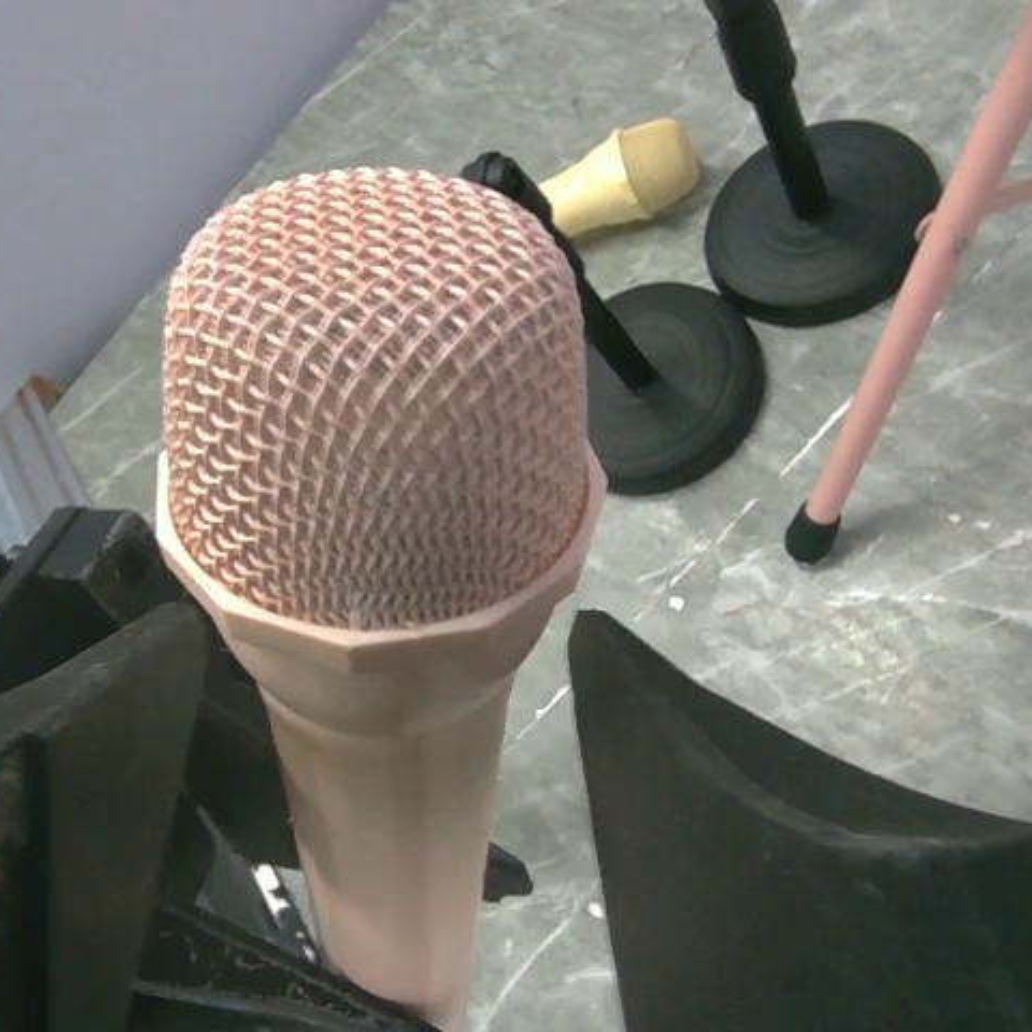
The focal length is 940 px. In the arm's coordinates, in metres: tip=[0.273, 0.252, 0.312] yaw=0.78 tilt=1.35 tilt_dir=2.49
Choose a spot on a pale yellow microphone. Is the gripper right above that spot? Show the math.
Pale yellow microphone: pixel (631, 177)
Going straight down, the gripper lands at: (807, 821)
Gap right in the image ≈ -0.024 m
Gap up in the image ≈ 0.317 m
Image right, in the arm's axes = (cos(yaw), sin(yaw)) = (cos(0.78), sin(0.78)) = (0.711, 0.703)
Image up, in the arm's axes = (-sin(yaw), cos(yaw)) = (-0.703, 0.711)
Move = gap right · image right + gap up · image up = -0.024 · (0.711, 0.703) + 0.317 · (-0.703, 0.711) = (-0.240, 0.209) m
New position = tip + move = (0.273, 0.252) + (-0.240, 0.209) = (0.033, 0.461) m
Length of the move = √((-0.240)² + 0.209²) = 0.318 m
Lined up (within 0.02 m)? 0.318 ≥ 0.02, so no
